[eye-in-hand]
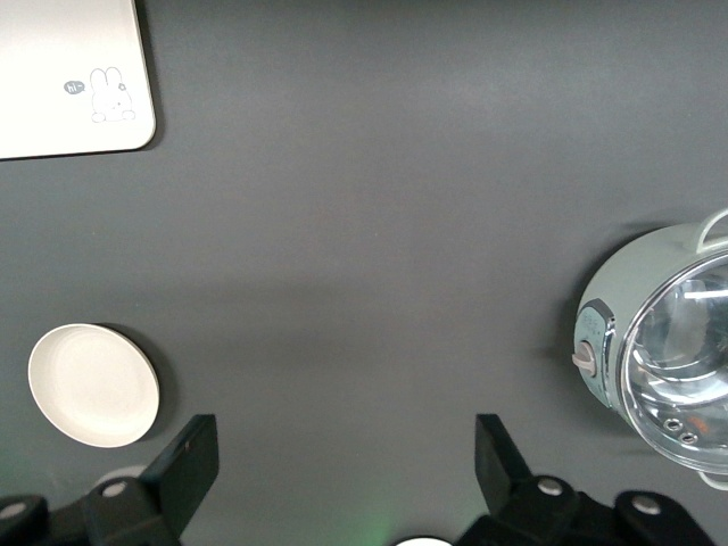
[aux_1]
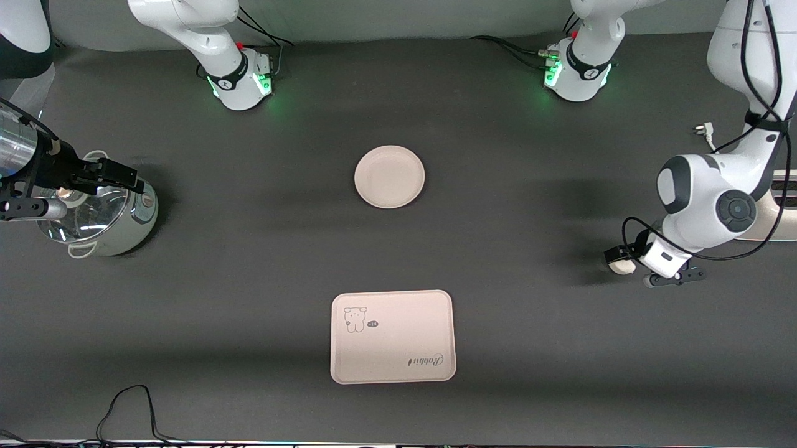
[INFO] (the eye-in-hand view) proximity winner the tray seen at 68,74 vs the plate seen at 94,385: The tray
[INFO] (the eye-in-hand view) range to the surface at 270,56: 512 mm
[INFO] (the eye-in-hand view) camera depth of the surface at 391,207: 547 mm
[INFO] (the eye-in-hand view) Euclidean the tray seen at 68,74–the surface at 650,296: 703 mm
